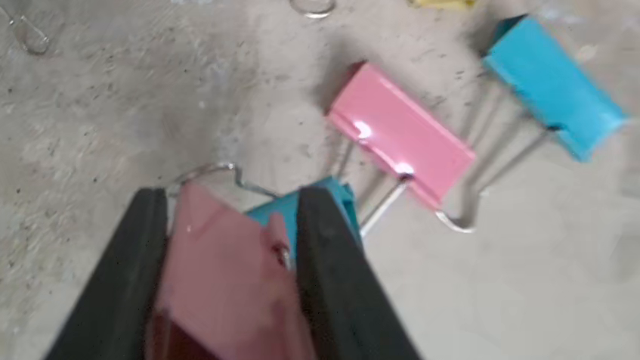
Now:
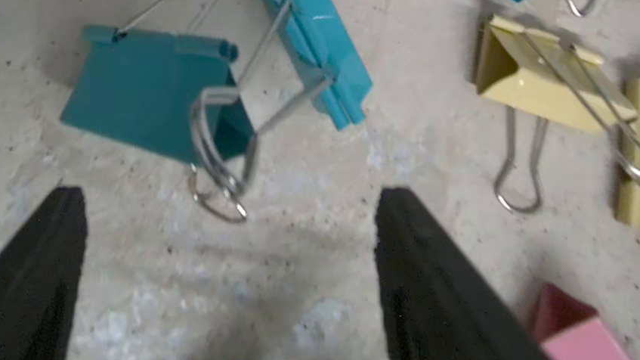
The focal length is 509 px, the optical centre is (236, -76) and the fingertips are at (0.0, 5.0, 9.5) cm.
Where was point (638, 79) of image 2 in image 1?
out of view
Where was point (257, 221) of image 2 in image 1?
[80, 58]
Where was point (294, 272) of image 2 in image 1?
[117, 91]
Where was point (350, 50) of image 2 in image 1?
out of view
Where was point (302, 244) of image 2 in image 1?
[121, 69]
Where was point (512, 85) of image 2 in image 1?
out of view
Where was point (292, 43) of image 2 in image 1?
out of view
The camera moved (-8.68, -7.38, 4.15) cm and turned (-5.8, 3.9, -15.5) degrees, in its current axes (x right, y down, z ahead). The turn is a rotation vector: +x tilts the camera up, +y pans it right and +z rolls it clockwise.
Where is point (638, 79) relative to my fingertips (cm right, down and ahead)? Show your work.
Same point in image 1: out of view, so can't triangulate
Estimated depth ≈ 19.5 cm
Right of the camera ≈ 15.5 cm
Down from the camera ≈ 5.6 cm
Offset = (right, down, depth) - fingertips = (15.5, 5.6, 19.5) - (0.0, 5.0, 9.5) = (15.5, 0.6, 10.0) cm
If I closed now, would that point be between the fingertips? no
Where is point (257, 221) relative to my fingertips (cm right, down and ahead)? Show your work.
Same point in image 1: (80, 58)
Lens distortion: small
Corrected for the turn = (80, 58) rotated by (5.8, -3.9, 15.5) degrees = (21, -44)
Parallax in y = -44 - 221 = -265 px
Pixels from centre = -44 - (-76) = 32 px
Depth = (focal length × move down - pixels from centre × move ahead) / parallax = (509 × (-7.38) - 32 × 4.15) / (-265) = (-3756.42 - 132.8) / (-265) = -3889.22 / (-265) = 14.7 cm
Right of the camera ≈ 0.6 cm
Down from the camera ≈ 8.1 cm
Offset = (right, down, depth) - fingertips = (0.6, 8.1, 14.7) - (0.0, 5.0, 9.5) = (0.6, 3.1, 5.2) cm
If I closed now, would that point be between the fingertips? no
